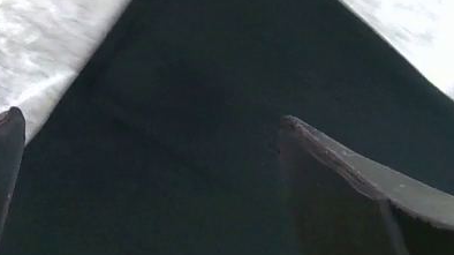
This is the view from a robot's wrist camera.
The fingertips would come level with the black cloth at x=148, y=234 after a forward move of 2.3 cm.
The sideways correction needed to align the end effector with the black cloth at x=148, y=234 is 0.7 cm to the left.
